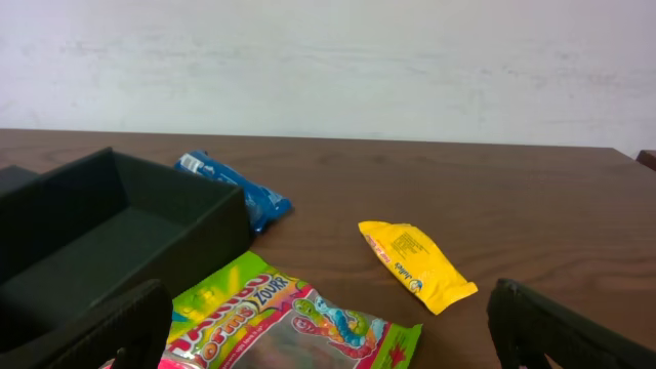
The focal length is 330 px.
How far ahead of your fingertips is the yellow packet at pixel (415,264), counting only the way the gripper faces? (Unit: inches) Digits only.
Answer:
7.1
With depth held fixed, what translation aligns the gripper with the Haribo bag at pixel (281,328)? (Unit: inches) Digits only. Use signs: + is right and down.
Answer:
(-1.3, 5.1)
How much do the fingers need to go left or right to get in line with the yellow packet at pixel (415,264)? (Unit: inches) Digits only. Count right as positive.
Answer:
3.3
Distance of the blue packet at pixel (262,202) from the gripper fingertips? (Unit: inches) Digits only.
Answer:
11.8
Looking down the gripper's axis, how far ahead of the tips is the Haribo bag at pixel (281,328)? (Unit: inches) Digits only.
Answer:
4.2
